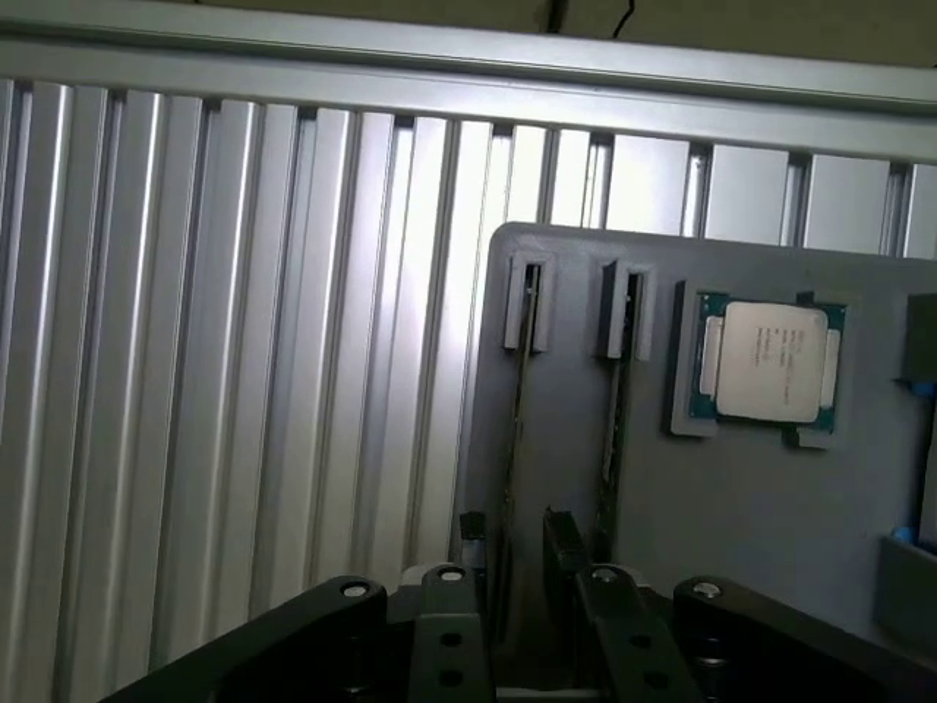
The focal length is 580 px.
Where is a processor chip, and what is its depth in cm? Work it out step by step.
Location: (772, 355)
Edge pixels: (766, 419), (777, 305)
Apparent size = √((777 - 766)² + (419 - 305)²) = 115 px
Actual size ≈ 4.1 cm
Depth = focal length · actual size / apparent size = 580 · 4.1 / 115 = 20.7 cm
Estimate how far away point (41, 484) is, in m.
0.238
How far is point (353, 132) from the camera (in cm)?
23.6
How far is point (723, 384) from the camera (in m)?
0.208
